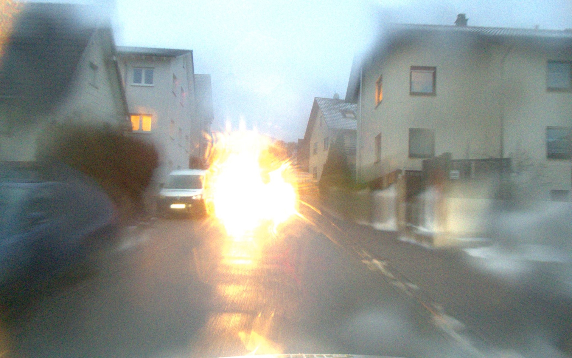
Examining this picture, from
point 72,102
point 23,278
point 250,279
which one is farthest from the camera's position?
point 72,102

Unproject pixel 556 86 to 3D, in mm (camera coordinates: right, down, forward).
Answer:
(11479, -3673, 20800)

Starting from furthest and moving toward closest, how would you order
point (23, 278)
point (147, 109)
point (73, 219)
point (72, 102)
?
point (147, 109)
point (72, 102)
point (73, 219)
point (23, 278)

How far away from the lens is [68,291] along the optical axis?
21.6ft

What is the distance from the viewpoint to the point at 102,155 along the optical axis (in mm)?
17783

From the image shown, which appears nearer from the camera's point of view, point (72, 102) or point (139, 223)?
point (139, 223)

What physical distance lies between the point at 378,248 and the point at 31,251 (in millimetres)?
6849

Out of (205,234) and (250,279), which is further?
(205,234)

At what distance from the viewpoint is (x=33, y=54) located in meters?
18.6

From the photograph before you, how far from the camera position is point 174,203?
17.6 meters

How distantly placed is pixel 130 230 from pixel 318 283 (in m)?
8.38

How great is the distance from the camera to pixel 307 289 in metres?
6.87

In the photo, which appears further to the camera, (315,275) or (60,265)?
(315,275)

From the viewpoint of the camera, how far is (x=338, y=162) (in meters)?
44.7

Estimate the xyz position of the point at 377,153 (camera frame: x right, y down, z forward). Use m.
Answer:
(4.52, -1.11, 25.10)

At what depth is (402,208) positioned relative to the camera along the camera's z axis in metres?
19.0

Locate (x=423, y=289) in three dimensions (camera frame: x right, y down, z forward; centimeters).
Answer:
(187, 152, 674)

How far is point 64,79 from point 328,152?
36922 mm

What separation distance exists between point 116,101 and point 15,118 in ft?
20.8

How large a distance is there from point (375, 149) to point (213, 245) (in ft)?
51.6

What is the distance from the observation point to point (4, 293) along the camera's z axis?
5016mm

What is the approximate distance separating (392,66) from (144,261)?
1640cm

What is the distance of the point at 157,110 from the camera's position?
30842mm
